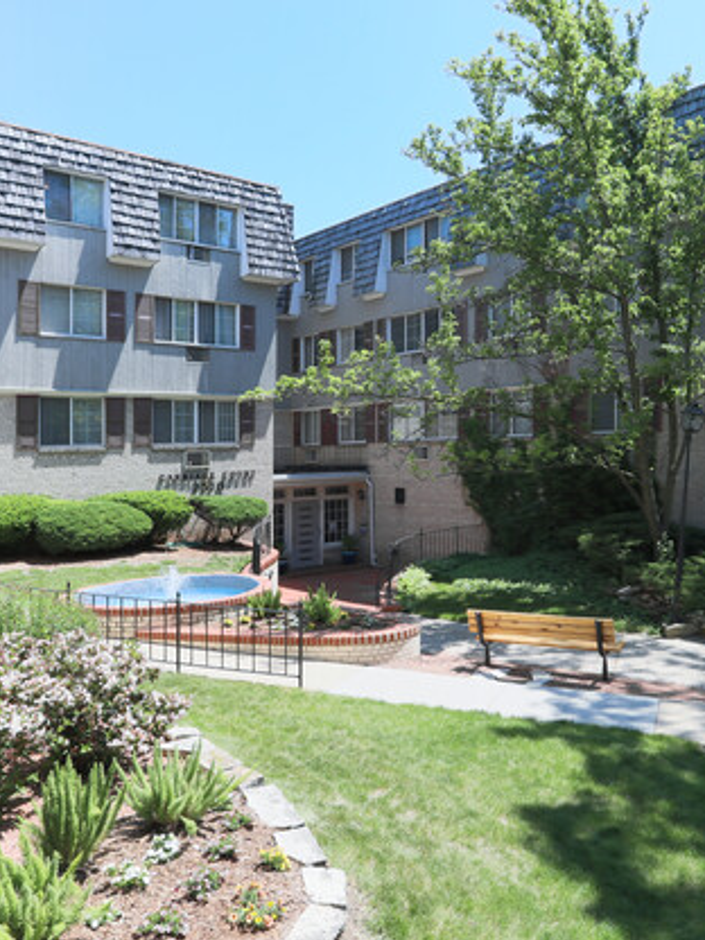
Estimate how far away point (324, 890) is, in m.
4.480
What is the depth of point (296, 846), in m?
4.910
